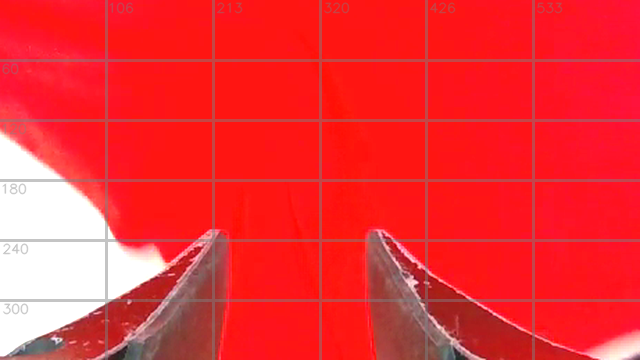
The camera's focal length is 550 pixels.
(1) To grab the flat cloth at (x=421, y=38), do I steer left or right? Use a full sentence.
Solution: The lateral correction needed for the flat cloth at (x=421, y=38) is to the right.
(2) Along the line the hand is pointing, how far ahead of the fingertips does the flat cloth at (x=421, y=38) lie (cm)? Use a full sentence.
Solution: Measured along the approach axis, the fingertips are short of the flat cloth at (x=421, y=38) by 8.1 centimetres.
